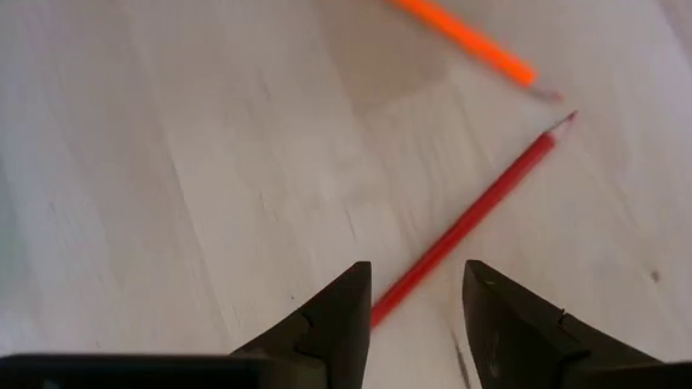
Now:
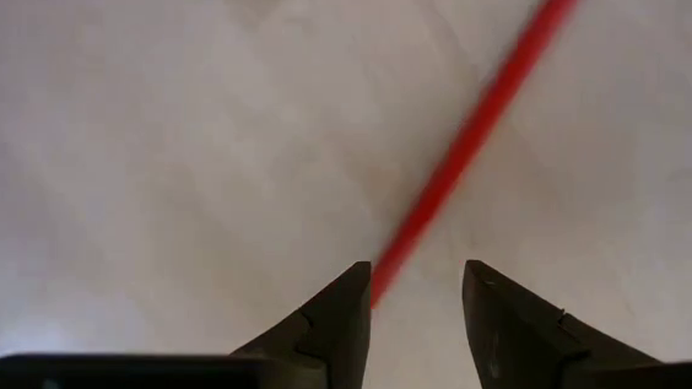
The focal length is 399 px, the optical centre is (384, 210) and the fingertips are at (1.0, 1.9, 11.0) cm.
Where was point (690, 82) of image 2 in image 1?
[616, 209]
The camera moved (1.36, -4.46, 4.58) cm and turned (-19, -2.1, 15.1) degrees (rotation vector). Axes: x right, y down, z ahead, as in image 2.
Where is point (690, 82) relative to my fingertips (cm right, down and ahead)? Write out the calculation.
In image 1: (616, 209)
Lens distortion: small
Corrected for the turn = (616, 209) rotated by (19, 2.1, -15.1) degrees = (630, 0)
Parallax in y = 0 - 82 = -82 px
Pixels from centre = 0 - 210 = -210 px
Depth = (focal length * move down - pixels from centre * move ahead) / parallax = (399 * (-4.46) - (-210) * 4.58) / (-82) = (-1779.54 - (-961.8)) / (-82) = -817.74 / (-82) = 10.0 cm
Right of the camera = (x - centre x) * depth / focal length = (690 - 384) * 10.0 / 399 = 7.7 cm
Down from the camera = (y - centre y) * depth / focal length = (82 - 210) * 10.0 / 399 = -3.2 cm
From the fingertips = (right, down, depth) - fingertips = (7.7, -3.2, 10.0) - (1.0, 1.9, 11.0) = (6.7, -5.1, -1.0) cm
Is that point where the fingertips would close? no
